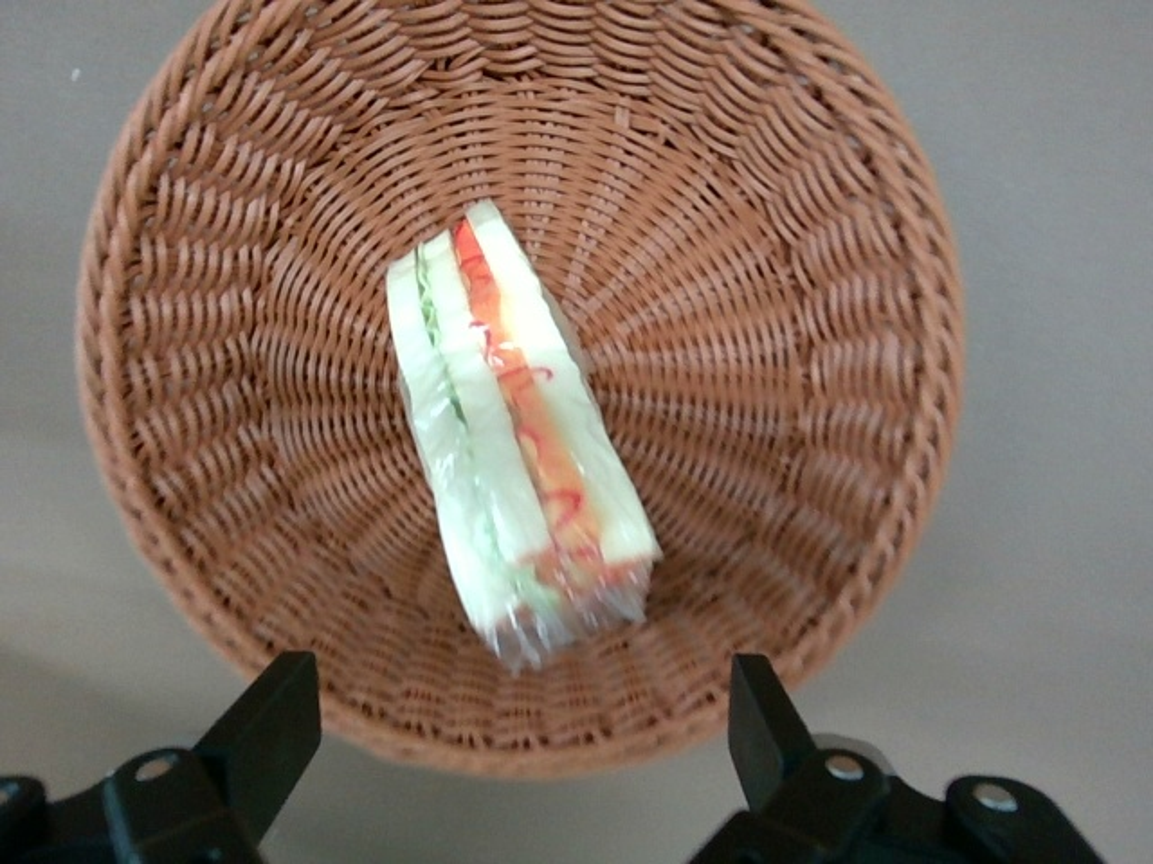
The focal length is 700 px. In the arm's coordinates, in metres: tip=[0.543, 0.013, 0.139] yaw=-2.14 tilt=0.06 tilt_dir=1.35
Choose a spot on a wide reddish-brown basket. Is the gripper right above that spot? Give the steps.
Wide reddish-brown basket: at (707, 175)
Spot straight below the gripper: (538, 626)
Error right in the picture ≈ 0.054 m
Error up in the picture ≈ 0.131 m
Picture right, in the arm's axes = (cos(yaw), sin(yaw)) = (cos(-2.14), sin(-2.14)) = (-0.539, -0.842)
Picture up, in the arm's axes = (-sin(yaw), cos(yaw)) = (0.842, -0.539)
Move = error right · picture right + error up · picture up = 0.054 · (-0.539, -0.842) + 0.131 · (0.842, -0.539) = (0.081, -0.116) m
Target = tip + move = (0.543, 0.013) + (0.081, -0.116) = (0.624, -0.103) m
Length of the move = √(0.081² + (-0.116)²) = 0.141 m
Lined up (within 0.02 m)? 0.141 ≥ 0.02, so no
